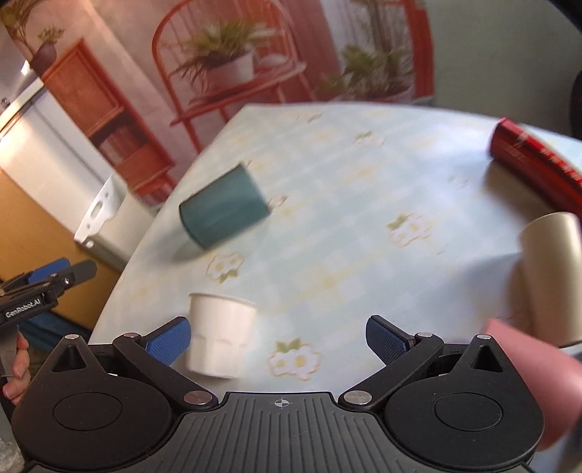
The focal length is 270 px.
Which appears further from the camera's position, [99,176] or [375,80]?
[99,176]

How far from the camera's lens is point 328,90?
0.80 meters

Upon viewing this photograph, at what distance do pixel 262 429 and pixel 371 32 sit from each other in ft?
3.30

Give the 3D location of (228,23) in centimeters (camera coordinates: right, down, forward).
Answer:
(-14.8, -65.9, 56.1)

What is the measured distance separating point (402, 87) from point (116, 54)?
3.204ft

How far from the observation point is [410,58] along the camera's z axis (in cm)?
70.6

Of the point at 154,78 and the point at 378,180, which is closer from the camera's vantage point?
the point at 378,180

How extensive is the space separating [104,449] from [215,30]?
878 mm

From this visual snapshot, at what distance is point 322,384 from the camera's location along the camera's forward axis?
216 millimetres

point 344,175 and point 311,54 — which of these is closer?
point 344,175

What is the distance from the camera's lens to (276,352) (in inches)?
9.71

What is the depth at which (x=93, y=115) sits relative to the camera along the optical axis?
641 millimetres

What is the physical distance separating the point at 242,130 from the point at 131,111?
0.49 m

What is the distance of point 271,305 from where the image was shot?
0.904 feet

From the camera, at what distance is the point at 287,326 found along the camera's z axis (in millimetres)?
257

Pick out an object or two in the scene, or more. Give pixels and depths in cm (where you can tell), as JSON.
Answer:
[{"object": "pink cup", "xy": [527, 378]}, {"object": "white cup", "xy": [220, 340], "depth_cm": 22.2}]

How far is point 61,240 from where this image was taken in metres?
0.84

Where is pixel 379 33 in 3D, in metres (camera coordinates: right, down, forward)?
(0.327, -0.728, 0.633)
